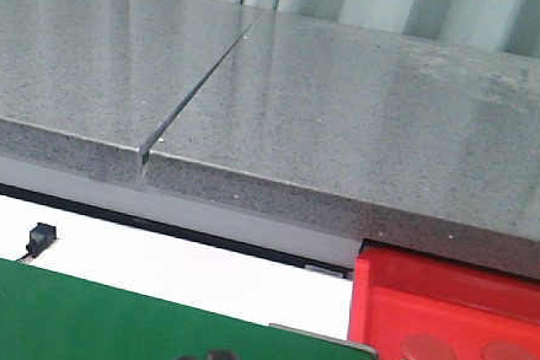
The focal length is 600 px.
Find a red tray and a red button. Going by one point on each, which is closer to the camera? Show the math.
Red tray: at (406, 294), depth ~ 58.9 cm
Red button: at (428, 355), depth ~ 41.0 cm
Comparison: 41.0 < 58.9
Closer to the camera: red button
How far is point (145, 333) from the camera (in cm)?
40.9
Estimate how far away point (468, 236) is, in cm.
53.6
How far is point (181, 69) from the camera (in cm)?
77.2
